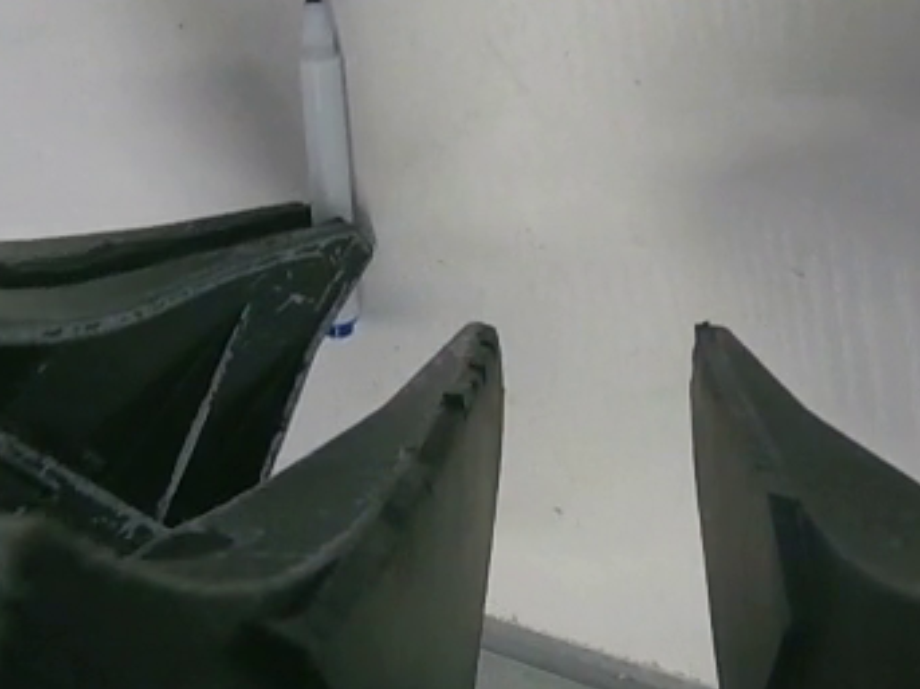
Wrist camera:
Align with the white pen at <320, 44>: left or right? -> left
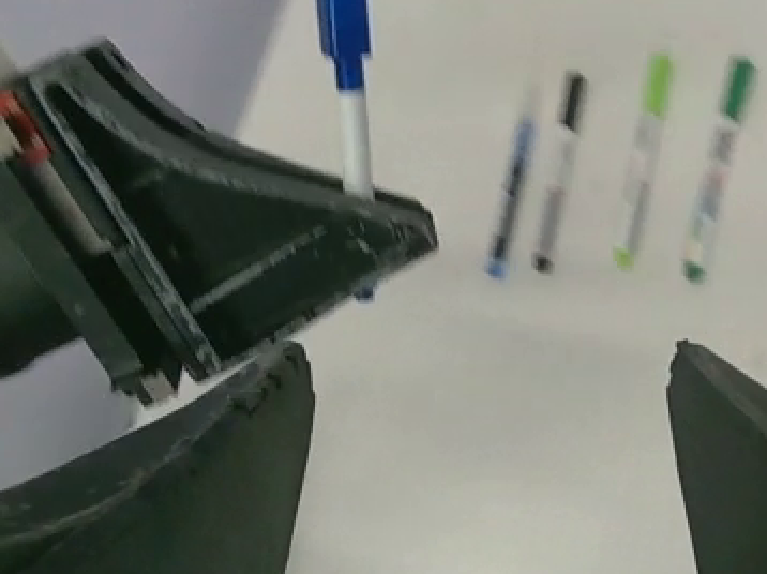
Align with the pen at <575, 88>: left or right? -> right
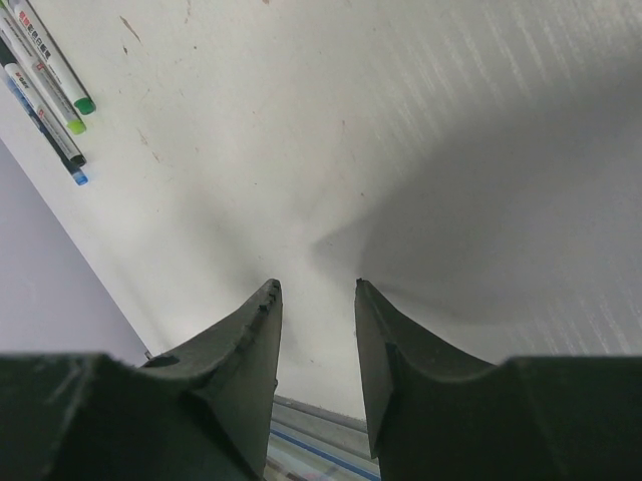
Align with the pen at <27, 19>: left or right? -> left
